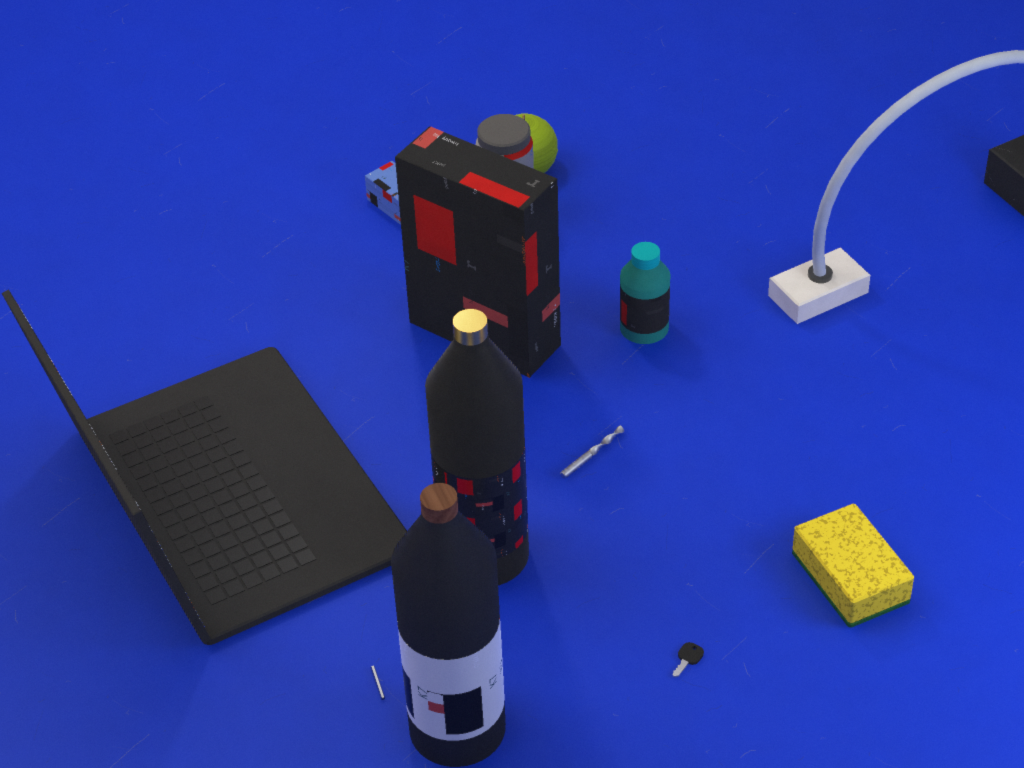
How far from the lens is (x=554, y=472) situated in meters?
2.13

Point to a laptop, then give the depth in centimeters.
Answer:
[237,489], 211.2 centimeters

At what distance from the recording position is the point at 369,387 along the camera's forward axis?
2228mm

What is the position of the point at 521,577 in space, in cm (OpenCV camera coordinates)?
(0.9, 18.7, 203.6)

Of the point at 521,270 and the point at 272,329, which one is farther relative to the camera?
the point at 272,329

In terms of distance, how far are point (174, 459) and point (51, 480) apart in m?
0.13

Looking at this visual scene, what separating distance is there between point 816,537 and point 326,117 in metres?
0.89

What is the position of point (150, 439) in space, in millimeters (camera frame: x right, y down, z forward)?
(-372, 57, 2166)

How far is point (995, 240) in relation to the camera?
236.5 centimetres

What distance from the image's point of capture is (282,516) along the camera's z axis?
82.07 inches

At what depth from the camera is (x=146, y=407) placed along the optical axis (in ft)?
7.22

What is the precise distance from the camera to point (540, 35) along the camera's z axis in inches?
105.16

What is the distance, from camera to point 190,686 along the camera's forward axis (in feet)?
6.41

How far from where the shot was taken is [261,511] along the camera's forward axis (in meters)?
2.09

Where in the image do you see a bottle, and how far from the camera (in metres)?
(481, 438), 1.883 metres

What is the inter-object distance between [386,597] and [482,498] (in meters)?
0.16

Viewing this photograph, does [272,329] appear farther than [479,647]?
Yes

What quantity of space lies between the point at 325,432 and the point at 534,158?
0.46 meters

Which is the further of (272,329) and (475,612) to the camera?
(272,329)
